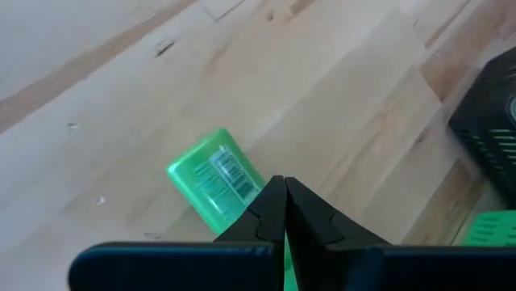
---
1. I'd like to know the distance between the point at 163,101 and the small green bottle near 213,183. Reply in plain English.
Straight-line distance, the point at 163,101 to the small green bottle near 213,183: 56 millimetres.
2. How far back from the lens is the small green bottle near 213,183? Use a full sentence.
Measured from the camera, the small green bottle near 213,183 is 129 millimetres away.
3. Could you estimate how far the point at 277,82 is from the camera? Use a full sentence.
From the viewpoint of this photo, the point at 277,82 is 172 millimetres away.
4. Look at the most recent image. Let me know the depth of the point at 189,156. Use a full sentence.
The camera sees the point at 189,156 at a depth of 127 millimetres.
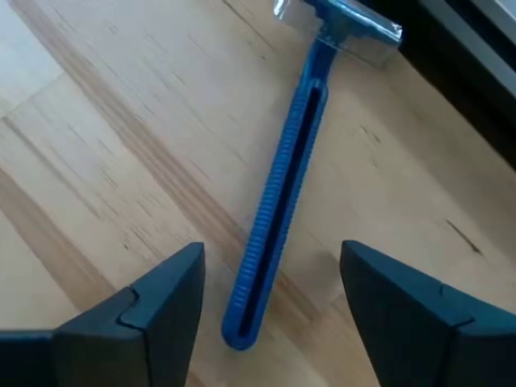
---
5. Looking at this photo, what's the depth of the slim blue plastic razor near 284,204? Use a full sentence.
In camera coordinates, the slim blue plastic razor near 284,204 has a depth of 106 millimetres.
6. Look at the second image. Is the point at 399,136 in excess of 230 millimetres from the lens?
No
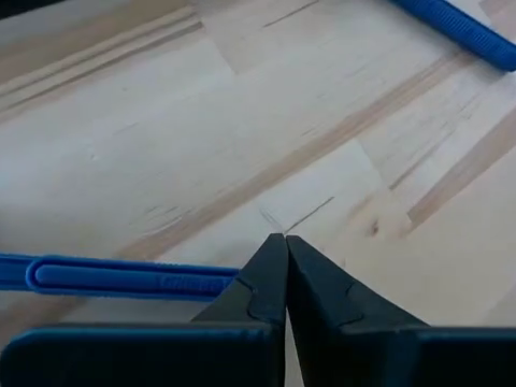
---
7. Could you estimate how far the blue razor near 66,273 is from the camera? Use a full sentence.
From the viewpoint of this photo, the blue razor near 66,273 is 87 millimetres away.
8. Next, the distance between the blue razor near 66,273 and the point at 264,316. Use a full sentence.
The distance of the blue razor near 66,273 from the point at 264,316 is about 56 millimetres.
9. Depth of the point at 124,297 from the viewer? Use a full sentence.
Looking through the camera, the point at 124,297 is about 92 millimetres away.
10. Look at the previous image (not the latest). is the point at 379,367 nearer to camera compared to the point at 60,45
Yes
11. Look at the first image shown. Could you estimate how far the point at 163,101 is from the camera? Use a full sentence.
The z-distance from the camera to the point at 163,101 is 146 millimetres.
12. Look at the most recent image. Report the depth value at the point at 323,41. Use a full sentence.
The point at 323,41 appears at a camera distance of 146 millimetres.
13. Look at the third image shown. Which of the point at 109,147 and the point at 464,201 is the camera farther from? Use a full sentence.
Given the point at 109,147 and the point at 464,201, the farther one from the lens is the point at 464,201.
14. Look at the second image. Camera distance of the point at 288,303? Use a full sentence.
The distance from the camera to the point at 288,303 is 105 millimetres.
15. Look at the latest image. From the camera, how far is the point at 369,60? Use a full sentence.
From where the picture was taken, the point at 369,60 is about 150 millimetres away.
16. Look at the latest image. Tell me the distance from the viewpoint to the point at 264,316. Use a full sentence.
Looking through the camera, the point at 264,316 is about 60 millimetres away.
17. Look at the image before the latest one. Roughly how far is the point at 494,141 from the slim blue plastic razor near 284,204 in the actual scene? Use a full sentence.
A straight line from the point at 494,141 to the slim blue plastic razor near 284,204 would be 74 millimetres long.
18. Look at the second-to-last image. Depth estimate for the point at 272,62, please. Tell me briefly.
The depth of the point at 272,62 is 116 millimetres.
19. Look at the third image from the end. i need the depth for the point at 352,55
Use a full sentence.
In camera coordinates, the point at 352,55 has a depth of 195 millimetres.
